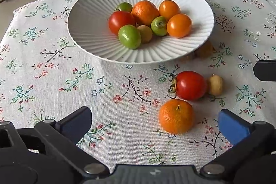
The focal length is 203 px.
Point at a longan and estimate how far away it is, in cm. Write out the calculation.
Position in the image: (215, 85)
Endpoints: (215, 74), (215, 96)
Span in the image = 96 - 74 = 22 px
Physical span ≈ 2.5 cm
Distance = focal length · physical span / span in the image = 203 · 2.5 / 22 = 23.1 cm
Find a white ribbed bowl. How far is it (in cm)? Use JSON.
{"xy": [95, 37], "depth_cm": 26.0}
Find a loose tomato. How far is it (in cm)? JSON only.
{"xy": [191, 85], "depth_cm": 21.3}
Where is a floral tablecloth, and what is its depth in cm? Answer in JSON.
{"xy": [52, 84], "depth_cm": 23.7}
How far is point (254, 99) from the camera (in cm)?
23.3
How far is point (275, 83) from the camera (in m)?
0.25
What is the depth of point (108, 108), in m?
0.22
